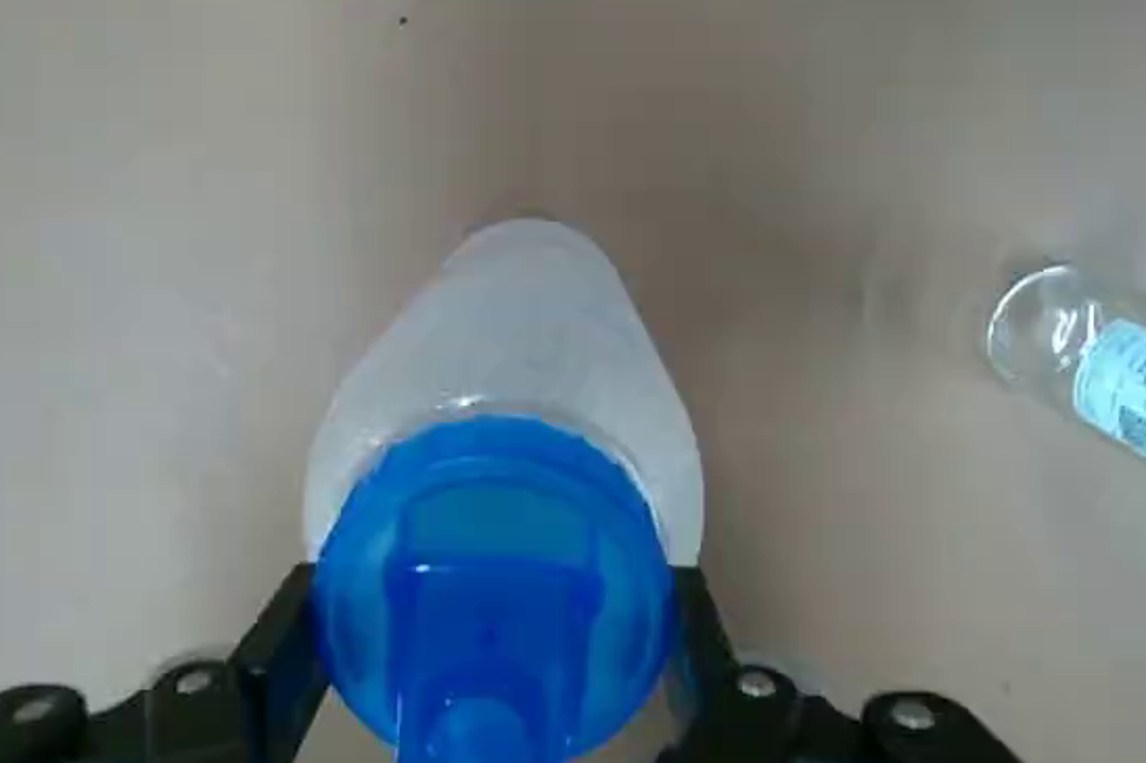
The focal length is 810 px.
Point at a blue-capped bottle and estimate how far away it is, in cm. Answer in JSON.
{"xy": [507, 488], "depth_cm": 13.4}
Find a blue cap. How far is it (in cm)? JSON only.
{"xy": [492, 577], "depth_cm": 12.7}
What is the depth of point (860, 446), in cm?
39.2
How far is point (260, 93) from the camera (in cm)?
34.7
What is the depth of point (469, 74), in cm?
34.7
